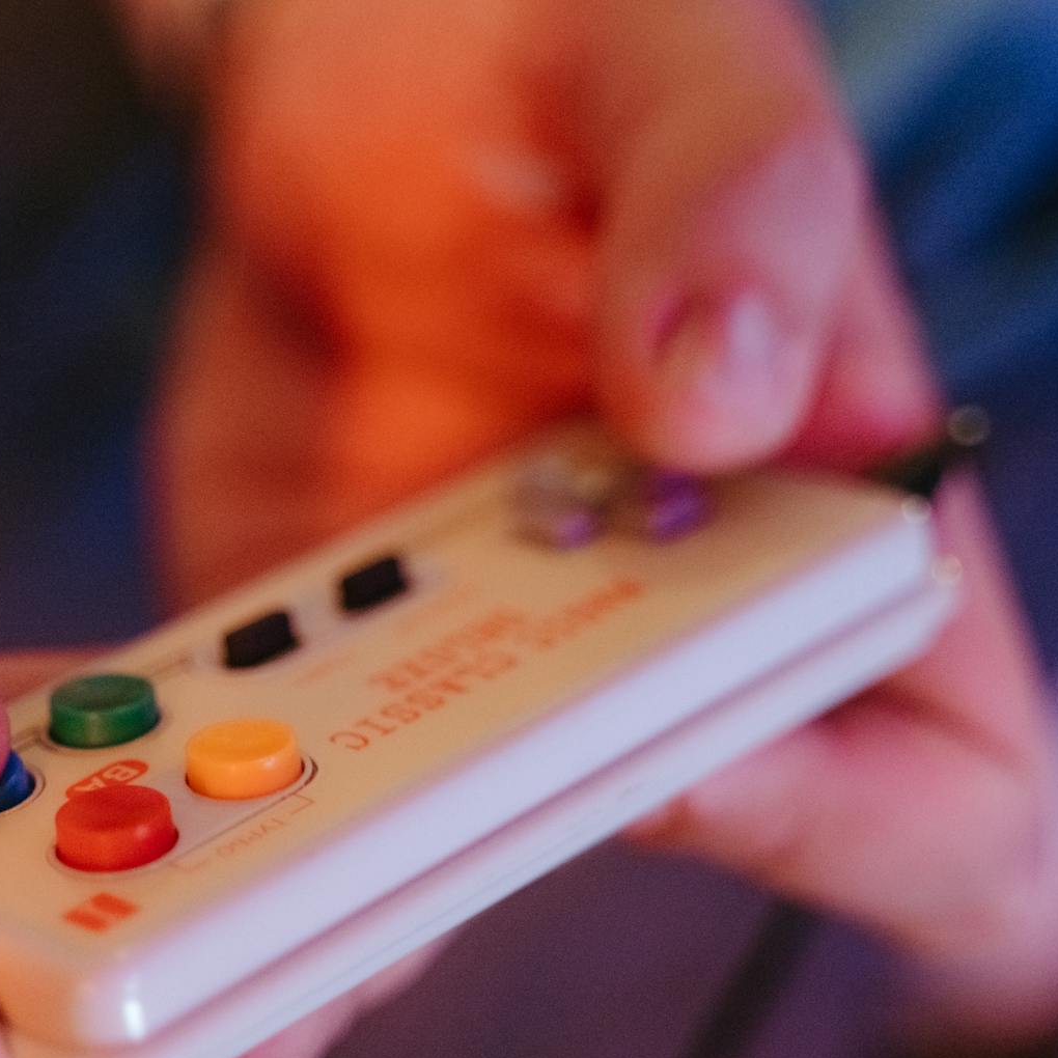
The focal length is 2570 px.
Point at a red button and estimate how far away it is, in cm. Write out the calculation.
Location: (113, 829)
Edges: (57, 838), (173, 818)
Apparent span = sqrt((173 - 57)^2 + (838 - 818)^2) = 118 px
Real span: about 1.0 cm
Distance = focal length * real span / apparent span = 2570 * 1.0 / 118 = 21.8 cm
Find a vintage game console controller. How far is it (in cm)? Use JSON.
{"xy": [396, 745], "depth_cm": 23.6}
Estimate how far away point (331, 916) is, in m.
0.22
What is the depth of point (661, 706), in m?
0.25
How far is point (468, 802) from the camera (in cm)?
23.0
